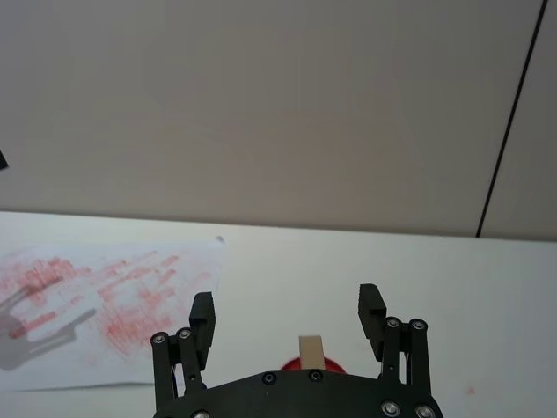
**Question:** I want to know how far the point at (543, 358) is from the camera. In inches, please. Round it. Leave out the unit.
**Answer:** 12

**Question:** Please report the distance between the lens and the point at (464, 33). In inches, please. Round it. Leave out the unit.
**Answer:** 13

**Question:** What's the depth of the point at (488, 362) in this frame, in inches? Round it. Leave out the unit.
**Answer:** 12

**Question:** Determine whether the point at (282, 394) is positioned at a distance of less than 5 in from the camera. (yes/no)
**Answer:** yes

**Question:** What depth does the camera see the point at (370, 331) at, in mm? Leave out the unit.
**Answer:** 160

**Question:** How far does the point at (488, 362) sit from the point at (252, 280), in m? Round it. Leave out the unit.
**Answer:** 0.24

